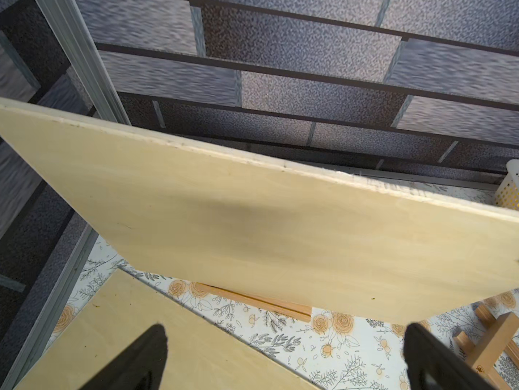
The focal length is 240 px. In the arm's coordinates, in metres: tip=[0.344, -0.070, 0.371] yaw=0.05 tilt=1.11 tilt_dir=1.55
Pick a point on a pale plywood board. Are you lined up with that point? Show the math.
Pale plywood board: at (249, 224)
Going straight down, the gripper lands at: (253, 372)
Offset right in the image ≈ -0.019 m
Offset up in the image ≈ 0.090 m
Image right, in the arm's axes = (cos(yaw), sin(yaw)) = (cos(0.05), sin(0.05)) = (0.999, 0.050)
Image up, in the arm's axes = (-sin(yaw), cos(yaw)) = (-0.050, 0.999)
Move = offset right · image right + offset up · image up = -0.019 · (0.999, 0.050) + 0.090 · (-0.050, 0.999) = (-0.023, 0.089) m
Target = tip + move = (0.344, -0.070) + (-0.023, 0.089) = (0.321, 0.019) m
Length of the move = √((-0.023)² + 0.089²) = 0.092 m
Lined up (within 0.02 m)? 0.092 ≥ 0.02, so no
